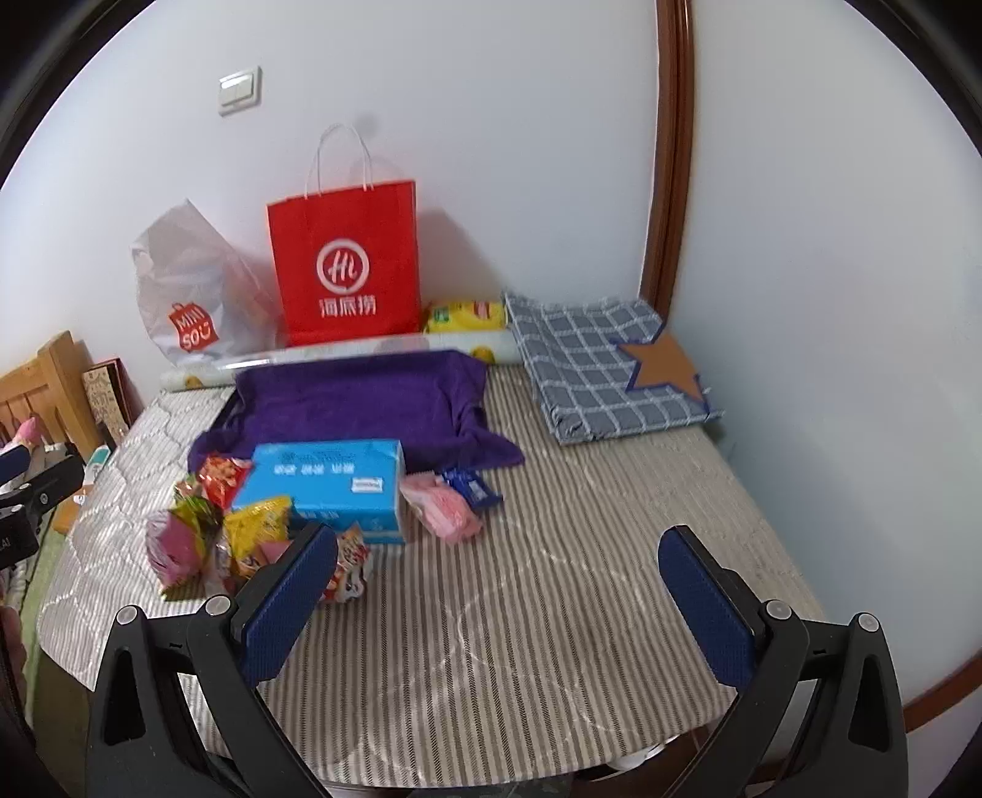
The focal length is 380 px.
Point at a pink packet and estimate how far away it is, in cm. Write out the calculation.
Location: (441, 508)
Edges: (420, 519), (457, 493)
Size in pixels = √((457 - 420)² + (519 - 493)²) = 45 px
Real size ≈ 3.9 cm
Depth = focal length × real size / size in pixels = 380 × 3.9 / 45 = 32.9 cm
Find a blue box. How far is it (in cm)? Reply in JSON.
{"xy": [339, 483], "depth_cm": 29.4}
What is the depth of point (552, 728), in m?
0.194
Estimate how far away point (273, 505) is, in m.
0.262
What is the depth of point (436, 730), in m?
0.189
